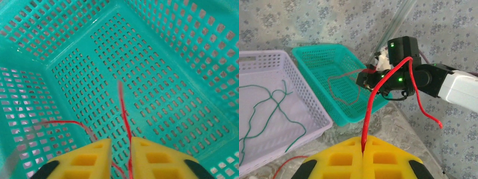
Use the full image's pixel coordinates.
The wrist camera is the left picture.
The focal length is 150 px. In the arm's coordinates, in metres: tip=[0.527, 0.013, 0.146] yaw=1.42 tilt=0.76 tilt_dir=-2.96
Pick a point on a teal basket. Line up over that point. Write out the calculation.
Teal basket: at (179, 29)
Where the gripper would land: (147, 135)
Offset right in the image ≈ 0.053 m
Offset up in the image ≈ 0.123 m
Image right, in the arm's axes = (cos(yaw), sin(yaw)) = (cos(1.42), sin(1.42)) = (0.150, 0.989)
Image up, in the arm's axes = (-sin(yaw), cos(yaw)) = (-0.989, 0.150)
Move = offset right × image right + offset up × image up = 0.053 × (0.150, 0.989) + 0.123 × (-0.989, 0.150) = (-0.114, 0.071) m
Target = tip + move = (0.527, 0.013) + (-0.114, 0.071) = (0.413, 0.084) m
Distance to move = √((-0.114)² + 0.071²) = 0.134 m
Already lined up (within 0.02 m)? 0.134 ≥ 0.02, so no
